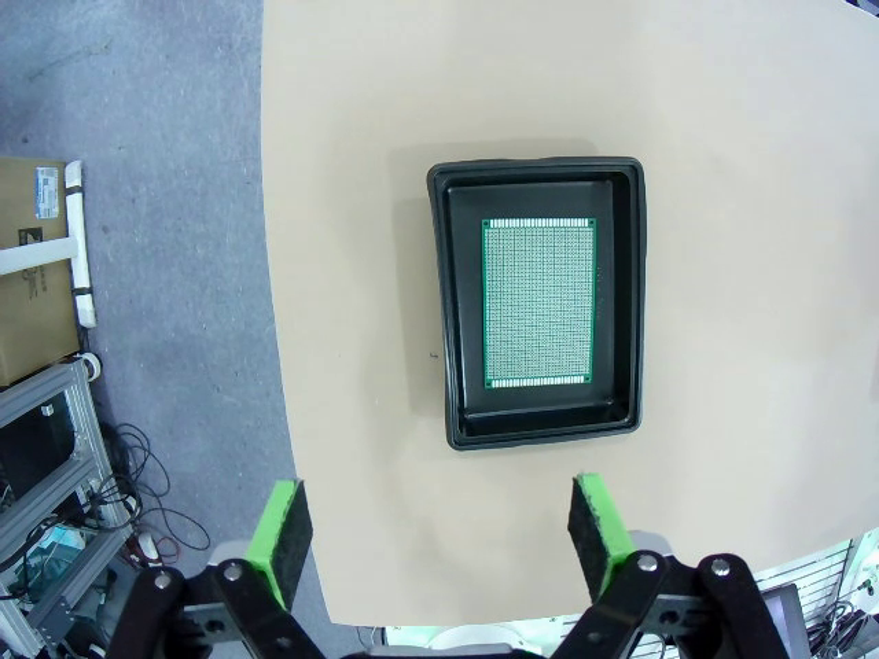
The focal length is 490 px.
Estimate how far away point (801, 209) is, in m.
0.322
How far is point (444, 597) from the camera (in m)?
0.409
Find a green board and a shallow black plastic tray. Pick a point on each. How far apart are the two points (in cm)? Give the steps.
Green board: pixel (539, 260), depth ≈ 33.0 cm
Shallow black plastic tray: pixel (602, 188), depth ≈ 31.5 cm
Offset across the image ≈ 6.5 cm
Depth offset = 33.0 - 31.5 = 1.5 cm
Straight-line distance = √(offset across the image² + depth offset²) = √(6.5² + 1.5²) = 6.7 cm
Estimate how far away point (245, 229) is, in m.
1.178
